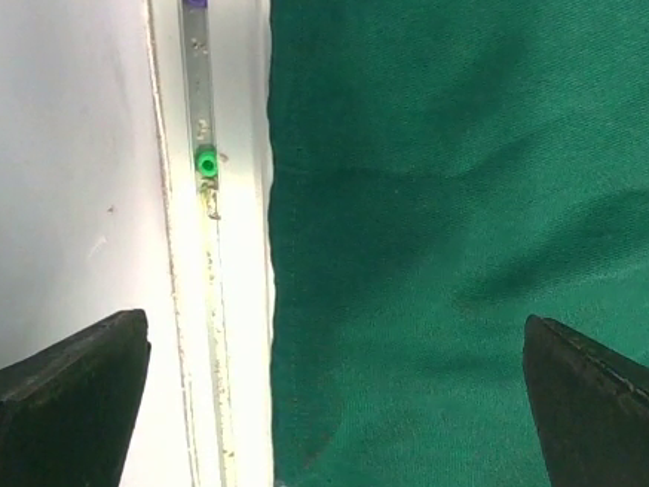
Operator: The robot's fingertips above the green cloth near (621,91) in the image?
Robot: No.
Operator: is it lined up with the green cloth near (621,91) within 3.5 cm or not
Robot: No.
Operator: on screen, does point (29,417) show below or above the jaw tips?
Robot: Below.
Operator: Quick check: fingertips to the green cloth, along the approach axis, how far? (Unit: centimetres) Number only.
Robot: 4.9
